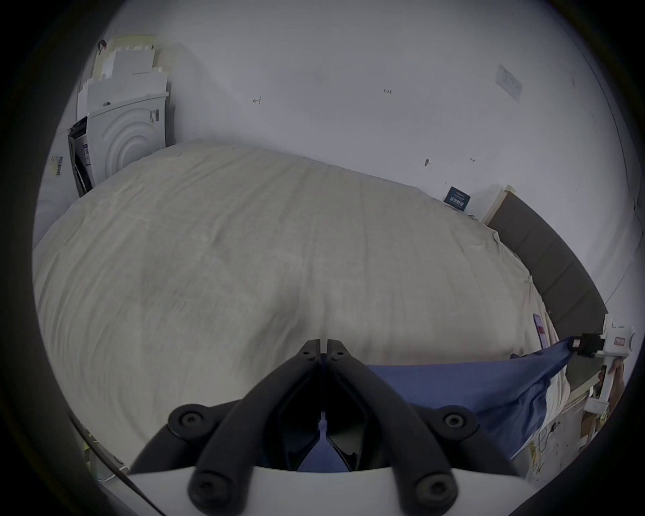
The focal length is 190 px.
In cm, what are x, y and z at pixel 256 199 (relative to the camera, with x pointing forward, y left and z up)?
(45.3, 17.2, 15.0)

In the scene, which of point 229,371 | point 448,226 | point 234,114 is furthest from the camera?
point 234,114

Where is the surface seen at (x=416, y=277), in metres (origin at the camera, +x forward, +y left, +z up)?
(0.391, -0.207, -0.043)

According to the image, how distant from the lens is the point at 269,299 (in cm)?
27.3

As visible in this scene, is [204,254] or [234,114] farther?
[234,114]

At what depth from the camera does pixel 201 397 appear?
0.15 meters

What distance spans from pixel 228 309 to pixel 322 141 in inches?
37.38

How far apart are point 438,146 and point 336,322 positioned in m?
1.07

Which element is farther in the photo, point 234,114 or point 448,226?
point 234,114

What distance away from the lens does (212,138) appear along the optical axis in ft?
2.89

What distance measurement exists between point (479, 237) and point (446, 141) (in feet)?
1.79

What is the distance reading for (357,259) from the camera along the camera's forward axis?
384 millimetres

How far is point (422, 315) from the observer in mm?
320

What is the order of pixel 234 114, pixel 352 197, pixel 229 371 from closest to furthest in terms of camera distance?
pixel 229 371 → pixel 352 197 → pixel 234 114

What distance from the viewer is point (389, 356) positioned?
251 mm

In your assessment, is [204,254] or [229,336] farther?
[204,254]

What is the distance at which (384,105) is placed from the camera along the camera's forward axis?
71.3cm

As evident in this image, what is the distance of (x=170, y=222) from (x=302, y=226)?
11.92 inches

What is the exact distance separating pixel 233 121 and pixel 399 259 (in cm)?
111.3

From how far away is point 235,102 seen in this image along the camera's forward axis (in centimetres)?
74.1

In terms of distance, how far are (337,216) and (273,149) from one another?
28.88 inches

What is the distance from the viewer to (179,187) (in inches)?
16.73

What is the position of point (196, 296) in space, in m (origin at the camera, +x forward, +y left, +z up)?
(0.241, 0.189, -0.057)
